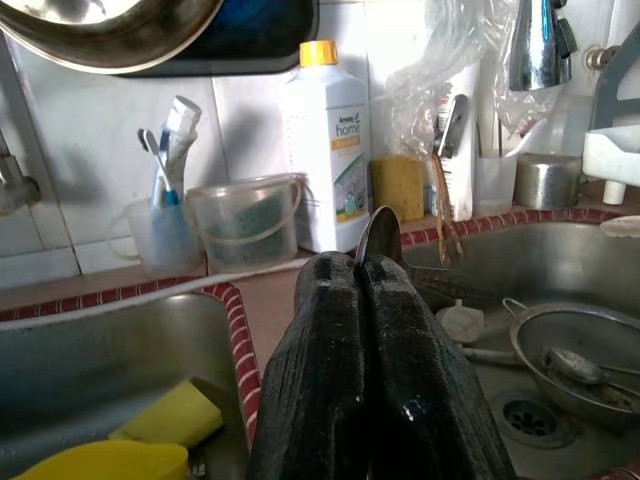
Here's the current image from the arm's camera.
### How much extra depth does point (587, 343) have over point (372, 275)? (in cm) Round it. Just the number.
39

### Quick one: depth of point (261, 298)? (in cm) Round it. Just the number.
38

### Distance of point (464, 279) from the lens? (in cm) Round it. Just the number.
53

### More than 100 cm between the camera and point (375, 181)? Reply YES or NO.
NO

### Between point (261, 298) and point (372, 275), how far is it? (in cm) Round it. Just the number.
31

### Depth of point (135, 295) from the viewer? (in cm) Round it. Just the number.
42

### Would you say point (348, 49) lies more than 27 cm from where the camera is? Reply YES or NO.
YES

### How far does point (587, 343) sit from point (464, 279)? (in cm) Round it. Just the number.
16

